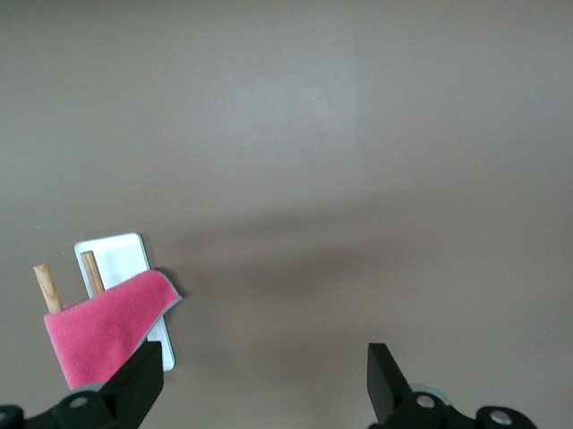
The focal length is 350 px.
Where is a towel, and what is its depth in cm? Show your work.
Position in the image: (96, 334)
Endpoints: (57, 356), (172, 305)
Span in the image = √((172 − 57)² + (356 − 305)²) = 126 px
Physical span ≈ 16.9 cm
Distance from the camera = focal length × physical span ÷ span in the image = 350 × 16.9 ÷ 126 = 46.9 cm
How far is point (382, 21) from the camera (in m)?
0.476
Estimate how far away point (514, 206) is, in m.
0.530
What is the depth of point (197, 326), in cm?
58.2
